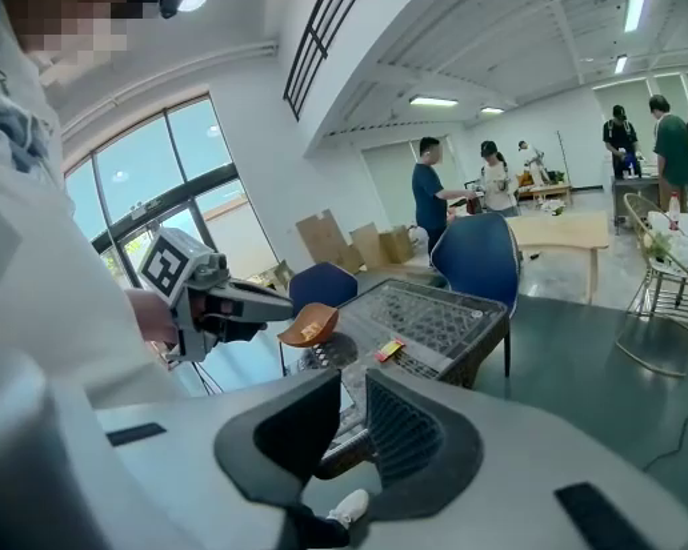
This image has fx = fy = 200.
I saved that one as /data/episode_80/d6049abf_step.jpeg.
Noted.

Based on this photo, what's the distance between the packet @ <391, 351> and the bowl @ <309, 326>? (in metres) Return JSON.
{"result_m": 0.36}
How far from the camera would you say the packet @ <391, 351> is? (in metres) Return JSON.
{"result_m": 0.51}
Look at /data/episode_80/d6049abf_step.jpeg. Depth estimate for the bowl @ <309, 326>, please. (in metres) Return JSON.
{"result_m": 0.75}
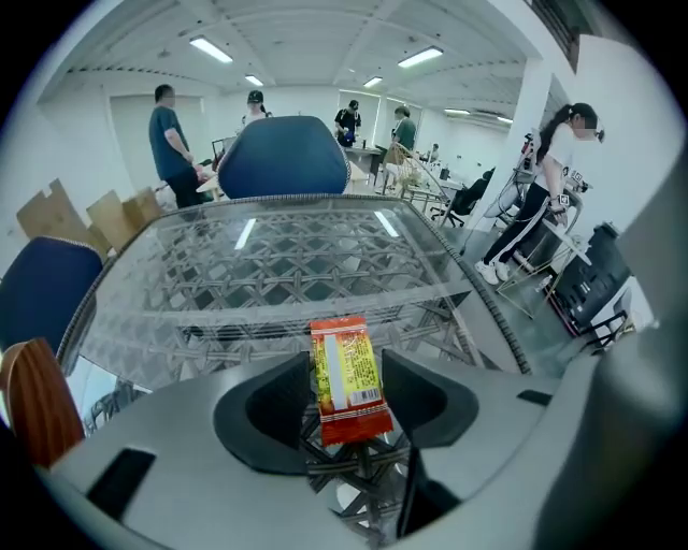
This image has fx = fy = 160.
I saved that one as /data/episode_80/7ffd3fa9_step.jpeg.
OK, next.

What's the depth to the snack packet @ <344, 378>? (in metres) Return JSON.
{"result_m": 0.10}
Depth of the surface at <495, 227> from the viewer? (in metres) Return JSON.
{"result_m": 1.93}
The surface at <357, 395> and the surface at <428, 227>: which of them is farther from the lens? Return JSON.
{"result": "surface at <428, 227>"}
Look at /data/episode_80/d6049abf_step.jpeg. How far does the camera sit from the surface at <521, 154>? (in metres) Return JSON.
{"result_m": 3.74}
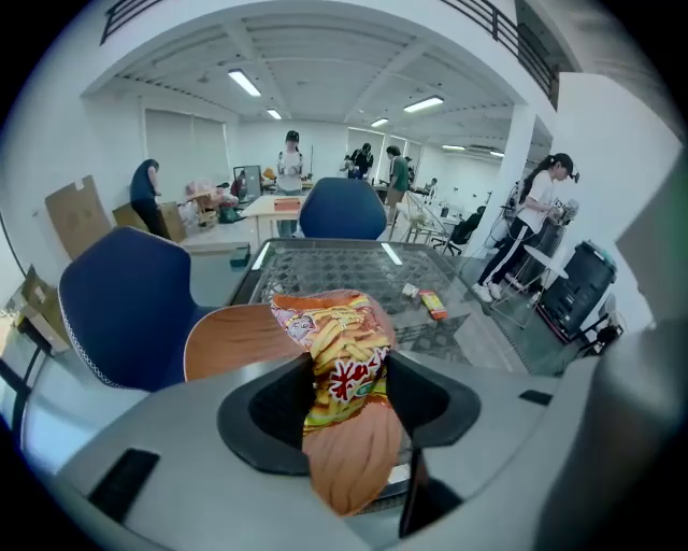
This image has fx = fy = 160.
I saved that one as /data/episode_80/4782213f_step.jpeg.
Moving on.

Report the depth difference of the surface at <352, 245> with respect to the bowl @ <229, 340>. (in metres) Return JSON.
{"result_m": 0.38}
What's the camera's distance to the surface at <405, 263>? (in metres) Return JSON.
{"result_m": 0.51}
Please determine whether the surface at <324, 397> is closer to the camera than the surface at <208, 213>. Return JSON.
{"result": true}
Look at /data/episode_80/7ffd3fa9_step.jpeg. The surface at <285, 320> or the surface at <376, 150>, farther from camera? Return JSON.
{"result": "surface at <376, 150>"}
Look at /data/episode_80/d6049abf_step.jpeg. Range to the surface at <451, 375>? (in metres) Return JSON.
{"result_m": 0.37}
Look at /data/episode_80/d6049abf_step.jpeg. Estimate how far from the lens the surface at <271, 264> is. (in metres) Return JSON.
{"result_m": 3.80}
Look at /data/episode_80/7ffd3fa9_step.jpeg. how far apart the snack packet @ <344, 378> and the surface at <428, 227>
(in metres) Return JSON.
{"result_m": 0.26}
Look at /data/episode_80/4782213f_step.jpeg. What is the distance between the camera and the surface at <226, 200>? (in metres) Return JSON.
{"result_m": 3.09}
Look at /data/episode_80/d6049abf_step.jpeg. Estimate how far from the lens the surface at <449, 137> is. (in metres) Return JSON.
{"result_m": 4.82}
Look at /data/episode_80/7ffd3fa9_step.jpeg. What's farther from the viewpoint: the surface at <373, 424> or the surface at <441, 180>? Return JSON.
{"result": "surface at <441, 180>"}
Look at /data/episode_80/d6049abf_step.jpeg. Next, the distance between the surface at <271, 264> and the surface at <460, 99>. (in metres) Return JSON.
{"result_m": 5.26}
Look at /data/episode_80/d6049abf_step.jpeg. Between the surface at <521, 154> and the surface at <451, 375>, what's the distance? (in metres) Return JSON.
{"result_m": 6.59}
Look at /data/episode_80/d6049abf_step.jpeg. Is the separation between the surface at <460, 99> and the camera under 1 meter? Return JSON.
{"result": false}
